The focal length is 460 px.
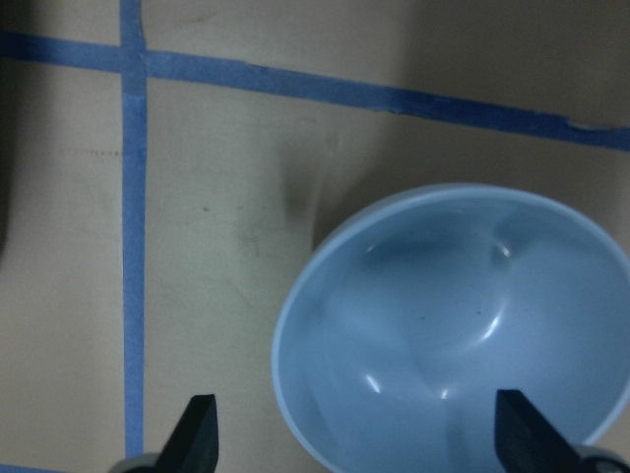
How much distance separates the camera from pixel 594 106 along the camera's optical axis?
0.605 ft

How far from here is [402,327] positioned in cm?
21.3

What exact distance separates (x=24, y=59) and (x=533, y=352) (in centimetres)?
24.5

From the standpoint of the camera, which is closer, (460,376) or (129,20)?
(129,20)

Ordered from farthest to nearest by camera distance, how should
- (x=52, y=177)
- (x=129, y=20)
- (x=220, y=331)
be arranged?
1. (x=220, y=331)
2. (x=52, y=177)
3. (x=129, y=20)

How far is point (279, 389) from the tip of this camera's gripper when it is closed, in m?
0.03

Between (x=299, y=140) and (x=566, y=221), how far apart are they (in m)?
0.10

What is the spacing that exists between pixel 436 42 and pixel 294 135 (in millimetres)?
66

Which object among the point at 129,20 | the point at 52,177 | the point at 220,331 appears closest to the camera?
the point at 129,20

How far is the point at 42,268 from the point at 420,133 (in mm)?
183

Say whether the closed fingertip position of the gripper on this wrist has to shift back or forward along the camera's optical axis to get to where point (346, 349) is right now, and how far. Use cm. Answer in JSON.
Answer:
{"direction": "forward", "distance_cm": 4.7}

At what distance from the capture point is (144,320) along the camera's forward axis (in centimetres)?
22.5

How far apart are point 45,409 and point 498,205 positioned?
0.25m

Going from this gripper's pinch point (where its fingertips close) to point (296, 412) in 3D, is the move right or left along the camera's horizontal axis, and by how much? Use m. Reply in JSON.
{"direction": "left", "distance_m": 0.021}

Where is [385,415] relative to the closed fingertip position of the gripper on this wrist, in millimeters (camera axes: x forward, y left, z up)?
(50, -19, -24)

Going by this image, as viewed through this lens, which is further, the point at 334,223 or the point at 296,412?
the point at 334,223

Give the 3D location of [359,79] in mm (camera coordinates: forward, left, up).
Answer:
(181, -17, 63)

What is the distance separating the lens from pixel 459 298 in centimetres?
20.9

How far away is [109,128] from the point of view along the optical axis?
0.621 feet

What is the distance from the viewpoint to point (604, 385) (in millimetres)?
178

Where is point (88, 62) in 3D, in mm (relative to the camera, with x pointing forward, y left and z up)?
(180, 90, 69)

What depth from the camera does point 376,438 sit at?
202 millimetres

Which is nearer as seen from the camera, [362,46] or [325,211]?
[362,46]

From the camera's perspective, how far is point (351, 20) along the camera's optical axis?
173 mm

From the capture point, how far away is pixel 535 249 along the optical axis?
182mm

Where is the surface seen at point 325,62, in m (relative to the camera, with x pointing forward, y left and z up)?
(0.179, -0.003, 0.069)

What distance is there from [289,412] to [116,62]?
0.498 ft
